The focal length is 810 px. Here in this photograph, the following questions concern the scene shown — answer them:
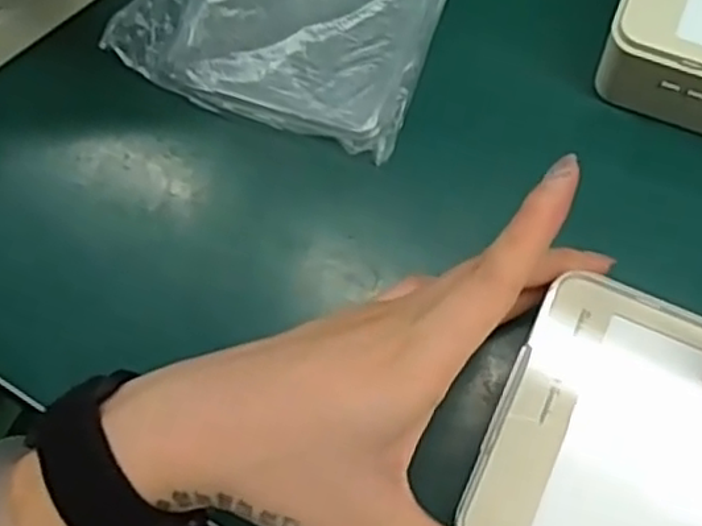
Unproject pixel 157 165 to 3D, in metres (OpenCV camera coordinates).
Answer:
(-0.087, -0.045, 0.373)

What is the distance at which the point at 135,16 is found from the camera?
1.212 ft

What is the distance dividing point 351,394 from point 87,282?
0.565 ft

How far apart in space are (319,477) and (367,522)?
0.020m

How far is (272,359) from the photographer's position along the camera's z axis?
25.4 cm

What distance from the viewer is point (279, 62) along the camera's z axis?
36.1 centimetres

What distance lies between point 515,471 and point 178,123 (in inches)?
8.31

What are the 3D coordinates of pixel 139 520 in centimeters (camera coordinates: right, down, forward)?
(-6.2, 7.5, 24.6)

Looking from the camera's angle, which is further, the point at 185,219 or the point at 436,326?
the point at 185,219

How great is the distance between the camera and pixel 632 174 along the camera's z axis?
1.127ft

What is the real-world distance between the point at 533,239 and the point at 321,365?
0.251 ft

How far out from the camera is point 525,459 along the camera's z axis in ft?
0.895

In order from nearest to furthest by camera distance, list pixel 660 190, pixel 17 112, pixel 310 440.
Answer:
pixel 310 440, pixel 660 190, pixel 17 112

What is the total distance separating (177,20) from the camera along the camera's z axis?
14.87 inches

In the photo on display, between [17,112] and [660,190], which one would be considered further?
[17,112]

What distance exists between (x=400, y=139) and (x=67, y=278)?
162 millimetres

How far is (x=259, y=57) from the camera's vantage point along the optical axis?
0.363 metres

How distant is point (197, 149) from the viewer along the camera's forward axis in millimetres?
368

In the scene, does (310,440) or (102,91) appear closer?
(310,440)

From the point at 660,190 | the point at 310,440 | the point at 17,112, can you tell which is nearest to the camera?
the point at 310,440

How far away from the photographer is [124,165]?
1.232 ft

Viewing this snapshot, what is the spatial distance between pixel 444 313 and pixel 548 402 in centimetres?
5.6

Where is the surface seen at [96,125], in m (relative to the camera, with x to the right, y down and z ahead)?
(-0.113, -0.062, 0.370)
